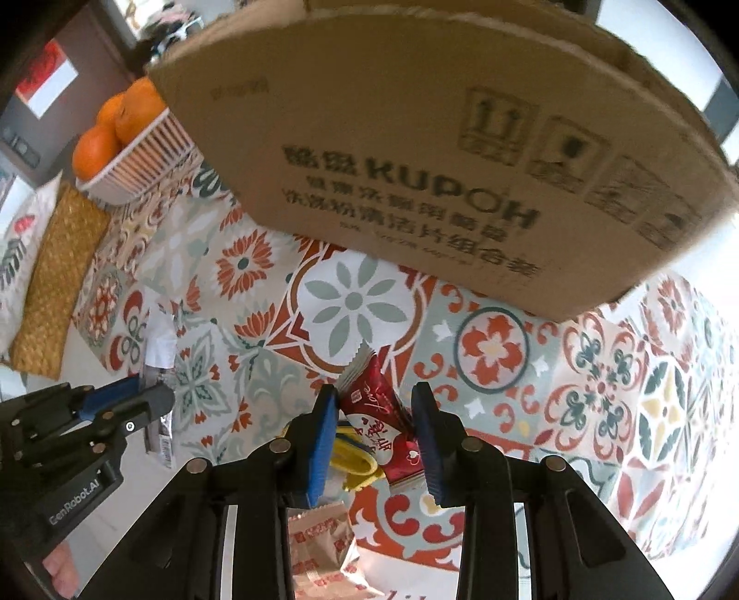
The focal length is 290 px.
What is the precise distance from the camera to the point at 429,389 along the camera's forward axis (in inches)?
4.27

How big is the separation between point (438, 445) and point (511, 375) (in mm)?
105

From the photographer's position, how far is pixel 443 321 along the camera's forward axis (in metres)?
0.173

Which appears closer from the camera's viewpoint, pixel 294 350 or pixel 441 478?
pixel 441 478

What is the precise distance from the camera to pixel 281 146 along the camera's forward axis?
9.9 centimetres

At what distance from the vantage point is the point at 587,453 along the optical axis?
13.8 centimetres

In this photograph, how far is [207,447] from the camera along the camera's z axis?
16.5cm

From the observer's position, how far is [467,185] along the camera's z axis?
86 millimetres

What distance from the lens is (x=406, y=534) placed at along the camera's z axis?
0.459 feet

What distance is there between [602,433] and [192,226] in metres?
0.377

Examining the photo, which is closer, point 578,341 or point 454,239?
point 454,239

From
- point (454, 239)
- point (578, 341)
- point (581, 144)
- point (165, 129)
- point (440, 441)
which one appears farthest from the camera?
point (165, 129)

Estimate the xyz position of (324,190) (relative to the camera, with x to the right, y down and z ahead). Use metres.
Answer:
(-0.023, -0.060, 0.123)

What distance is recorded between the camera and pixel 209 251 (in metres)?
0.206

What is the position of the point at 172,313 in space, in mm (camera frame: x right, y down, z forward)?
(-169, -4, 196)

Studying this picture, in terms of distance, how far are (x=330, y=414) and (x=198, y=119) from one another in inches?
5.66

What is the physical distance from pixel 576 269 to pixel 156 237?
34.0cm
